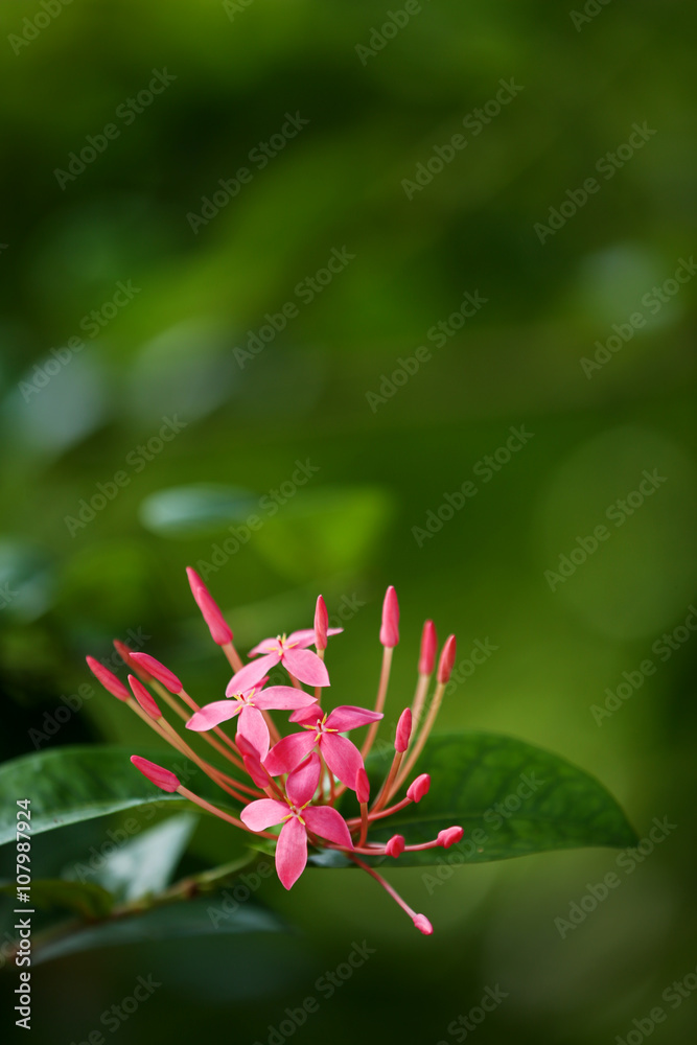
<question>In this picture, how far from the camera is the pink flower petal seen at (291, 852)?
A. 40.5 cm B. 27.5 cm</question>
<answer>B</answer>
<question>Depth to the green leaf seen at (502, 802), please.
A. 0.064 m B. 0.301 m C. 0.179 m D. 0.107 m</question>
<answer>B</answer>
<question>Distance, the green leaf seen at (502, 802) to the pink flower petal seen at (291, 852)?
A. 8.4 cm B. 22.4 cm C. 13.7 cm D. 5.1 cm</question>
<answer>D</answer>
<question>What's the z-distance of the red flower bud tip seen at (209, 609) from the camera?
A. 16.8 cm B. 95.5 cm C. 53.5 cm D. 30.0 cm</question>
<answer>D</answer>
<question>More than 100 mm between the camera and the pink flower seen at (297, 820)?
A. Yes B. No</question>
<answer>A</answer>
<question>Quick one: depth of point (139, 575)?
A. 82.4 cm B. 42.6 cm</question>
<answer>B</answer>
